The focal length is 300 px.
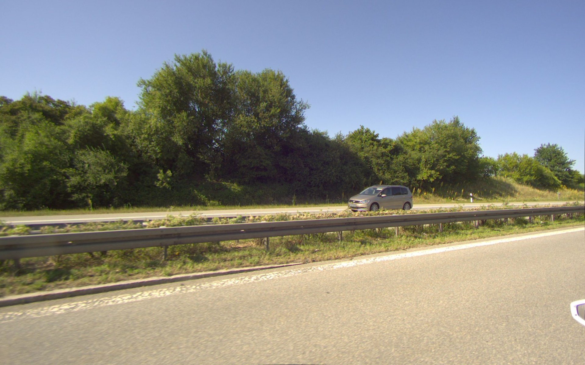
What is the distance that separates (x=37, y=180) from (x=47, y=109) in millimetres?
6422

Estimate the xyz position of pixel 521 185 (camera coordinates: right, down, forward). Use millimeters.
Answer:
(36517, 163, 48395)

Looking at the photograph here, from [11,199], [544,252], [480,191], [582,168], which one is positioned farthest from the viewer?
[582,168]

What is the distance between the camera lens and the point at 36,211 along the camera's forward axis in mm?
13736

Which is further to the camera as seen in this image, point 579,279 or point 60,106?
point 60,106

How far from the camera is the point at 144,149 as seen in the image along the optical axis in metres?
21.0

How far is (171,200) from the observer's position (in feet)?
66.2

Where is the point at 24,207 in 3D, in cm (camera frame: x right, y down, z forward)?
(-1288, 104, 1429)

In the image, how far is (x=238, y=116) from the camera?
22061 mm

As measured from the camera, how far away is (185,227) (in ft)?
17.0

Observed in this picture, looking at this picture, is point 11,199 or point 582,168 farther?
point 582,168

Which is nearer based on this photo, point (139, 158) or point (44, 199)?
point (44, 199)

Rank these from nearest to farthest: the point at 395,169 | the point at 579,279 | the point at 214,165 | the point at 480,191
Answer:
the point at 579,279
the point at 214,165
the point at 395,169
the point at 480,191

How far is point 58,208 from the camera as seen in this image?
14714 mm

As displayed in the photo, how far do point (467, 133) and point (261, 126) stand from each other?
34.0 meters

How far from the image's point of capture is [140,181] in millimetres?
20103

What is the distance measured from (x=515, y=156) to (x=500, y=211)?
5417cm

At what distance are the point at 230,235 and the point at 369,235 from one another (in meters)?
4.05

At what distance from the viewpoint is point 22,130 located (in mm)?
16463

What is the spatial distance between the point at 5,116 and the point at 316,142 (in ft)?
69.8

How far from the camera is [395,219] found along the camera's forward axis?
789cm

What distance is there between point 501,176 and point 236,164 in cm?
4484

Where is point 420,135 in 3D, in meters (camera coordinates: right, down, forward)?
(15.74, -5.93, 37.44)
